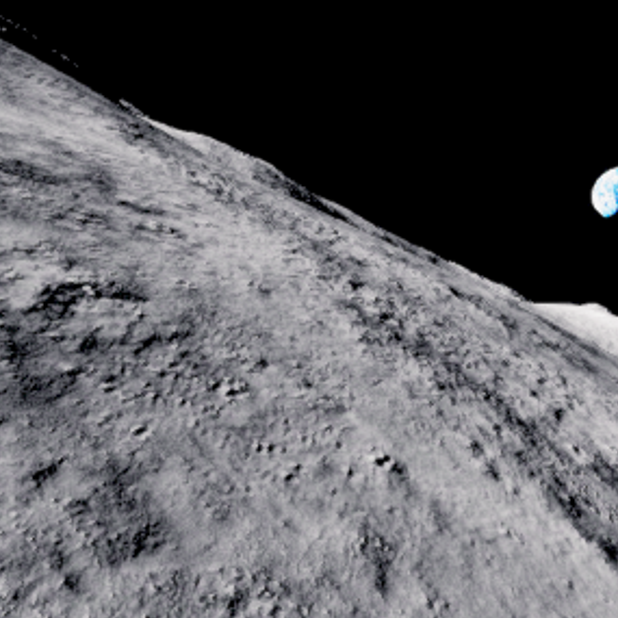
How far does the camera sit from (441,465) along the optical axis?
18844 millimetres

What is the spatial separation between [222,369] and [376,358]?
854cm

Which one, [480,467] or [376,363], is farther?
[376,363]

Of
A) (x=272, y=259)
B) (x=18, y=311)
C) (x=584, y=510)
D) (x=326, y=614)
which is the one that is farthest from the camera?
(x=272, y=259)

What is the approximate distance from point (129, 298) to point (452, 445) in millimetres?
10196

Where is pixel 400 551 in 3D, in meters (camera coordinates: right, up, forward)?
(1.89, -4.70, 14.01)

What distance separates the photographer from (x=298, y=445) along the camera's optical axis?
654 inches

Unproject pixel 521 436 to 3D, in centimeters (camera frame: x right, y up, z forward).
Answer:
(764, -455, 2429)

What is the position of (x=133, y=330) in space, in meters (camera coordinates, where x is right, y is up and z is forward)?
(-4.24, -0.46, 19.01)

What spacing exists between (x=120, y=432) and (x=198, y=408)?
7.90 feet

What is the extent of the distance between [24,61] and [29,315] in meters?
74.4

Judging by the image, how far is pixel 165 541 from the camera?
11845 millimetres

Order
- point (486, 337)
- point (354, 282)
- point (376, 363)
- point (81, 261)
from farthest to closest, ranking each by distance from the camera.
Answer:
point (486, 337)
point (354, 282)
point (376, 363)
point (81, 261)

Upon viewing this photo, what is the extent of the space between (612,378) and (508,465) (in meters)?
39.2

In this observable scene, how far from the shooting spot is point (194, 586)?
11.1 meters

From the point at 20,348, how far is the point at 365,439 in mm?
8186

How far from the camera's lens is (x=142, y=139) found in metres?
70.3

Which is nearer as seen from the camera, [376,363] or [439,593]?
[439,593]

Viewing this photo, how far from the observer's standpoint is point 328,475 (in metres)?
15.8

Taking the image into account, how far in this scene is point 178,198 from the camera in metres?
42.8

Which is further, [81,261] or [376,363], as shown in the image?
[376,363]

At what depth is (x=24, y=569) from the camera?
33.9 feet

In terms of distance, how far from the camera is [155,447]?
1422cm
